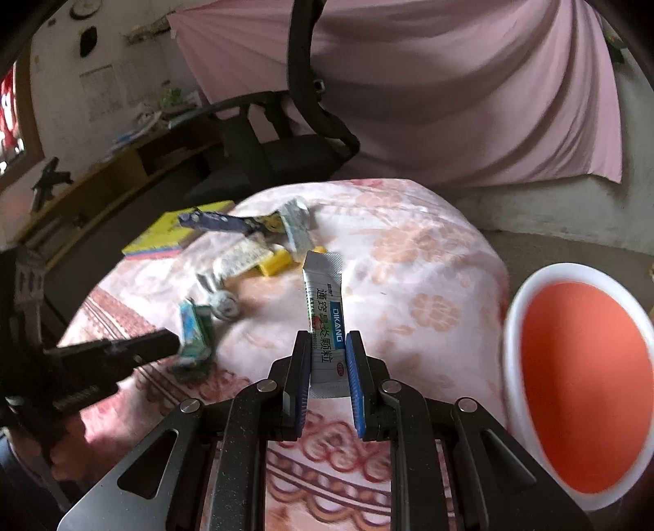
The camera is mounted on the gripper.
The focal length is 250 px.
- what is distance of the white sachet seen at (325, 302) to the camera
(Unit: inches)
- 5.1 inches
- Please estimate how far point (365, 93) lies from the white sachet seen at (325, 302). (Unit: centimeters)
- 91.9 centimeters
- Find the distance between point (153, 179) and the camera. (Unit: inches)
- 27.0 inches
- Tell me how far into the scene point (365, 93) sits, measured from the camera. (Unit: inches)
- 29.1 inches
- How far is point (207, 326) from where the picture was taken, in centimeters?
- 17.4 centimeters
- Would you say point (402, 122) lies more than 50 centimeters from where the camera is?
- yes
